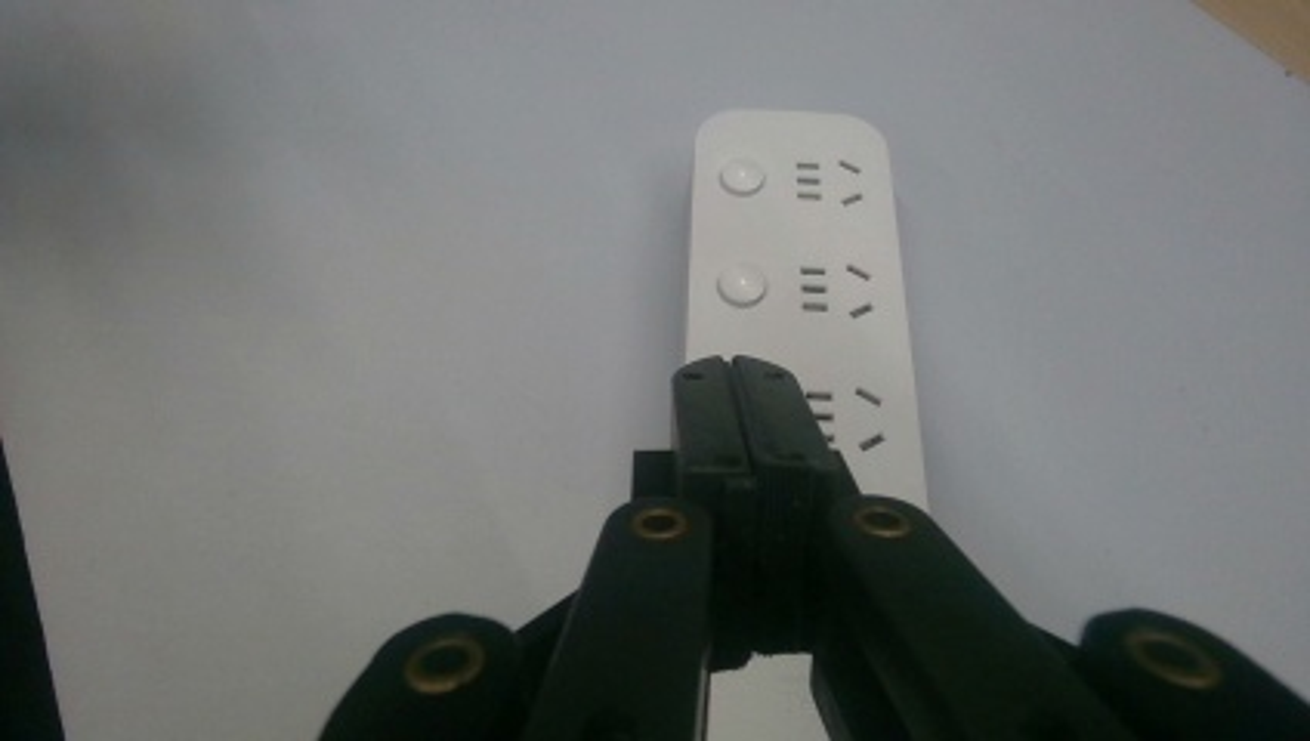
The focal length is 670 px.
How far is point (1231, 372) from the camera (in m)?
0.230
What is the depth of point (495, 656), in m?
0.058
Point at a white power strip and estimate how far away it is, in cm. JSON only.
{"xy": [792, 285], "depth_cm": 20.6}
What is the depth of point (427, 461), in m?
0.215
